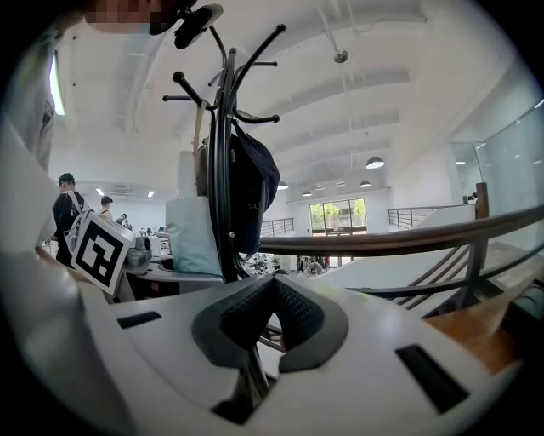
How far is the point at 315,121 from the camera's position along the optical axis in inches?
116.04

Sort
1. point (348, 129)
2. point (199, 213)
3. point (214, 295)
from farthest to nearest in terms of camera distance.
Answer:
point (348, 129), point (199, 213), point (214, 295)

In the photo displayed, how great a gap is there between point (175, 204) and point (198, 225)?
0.045 m

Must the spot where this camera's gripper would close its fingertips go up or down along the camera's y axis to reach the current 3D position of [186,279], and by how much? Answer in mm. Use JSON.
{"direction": "down", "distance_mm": 21}

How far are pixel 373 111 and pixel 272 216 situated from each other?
5.110 m

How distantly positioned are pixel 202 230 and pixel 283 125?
12.926 feet

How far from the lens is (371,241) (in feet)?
1.263

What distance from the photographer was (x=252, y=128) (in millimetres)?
3231

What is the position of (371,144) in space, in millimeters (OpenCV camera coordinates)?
(3254, -2358, 3325)

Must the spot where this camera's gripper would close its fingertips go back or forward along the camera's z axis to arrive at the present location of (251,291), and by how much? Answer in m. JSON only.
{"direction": "back", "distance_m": 0.029}

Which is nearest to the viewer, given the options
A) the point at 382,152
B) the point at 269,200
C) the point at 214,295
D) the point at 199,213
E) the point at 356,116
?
the point at 214,295

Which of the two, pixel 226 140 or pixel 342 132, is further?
pixel 342 132

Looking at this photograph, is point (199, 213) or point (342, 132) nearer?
point (199, 213)

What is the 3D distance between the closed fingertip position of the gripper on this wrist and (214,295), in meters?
0.049

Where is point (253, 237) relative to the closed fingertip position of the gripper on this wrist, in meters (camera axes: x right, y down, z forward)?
(-0.028, -0.015, 0.118)

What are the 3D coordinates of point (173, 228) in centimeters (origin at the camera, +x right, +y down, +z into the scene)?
(-13.7, 1.8, 15.1)

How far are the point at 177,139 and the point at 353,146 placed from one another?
17.772 ft

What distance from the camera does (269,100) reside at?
95.00 inches

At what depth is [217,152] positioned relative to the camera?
0.233 m

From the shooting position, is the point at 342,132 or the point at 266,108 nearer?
the point at 266,108

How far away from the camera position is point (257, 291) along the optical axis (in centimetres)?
8.1

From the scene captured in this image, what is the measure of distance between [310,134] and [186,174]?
13.827 ft

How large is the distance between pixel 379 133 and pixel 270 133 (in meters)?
3.330

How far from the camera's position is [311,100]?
7.699 feet

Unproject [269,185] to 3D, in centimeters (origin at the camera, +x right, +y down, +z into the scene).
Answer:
(-0.9, -5.9, 24.4)

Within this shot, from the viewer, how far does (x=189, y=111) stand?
2114mm

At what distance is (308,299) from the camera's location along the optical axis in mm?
65
